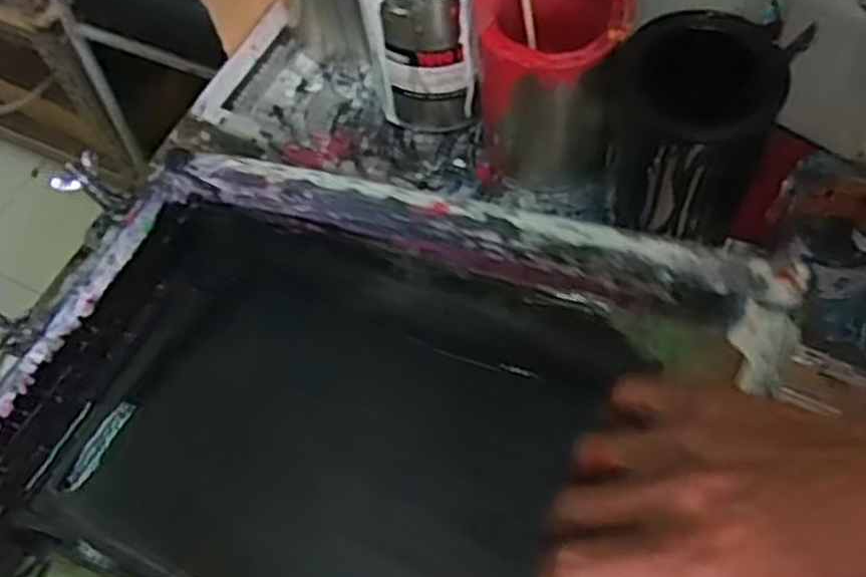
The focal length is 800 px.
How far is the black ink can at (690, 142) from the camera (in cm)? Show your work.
Endpoints: (703, 10), (703, 244)
True span ≈ 17.3 cm
Span in pixels = 244 - 10 = 234 px
Distance = focal length · true span / span in pixels = 800 · 17.3 / 234 = 59.1 cm
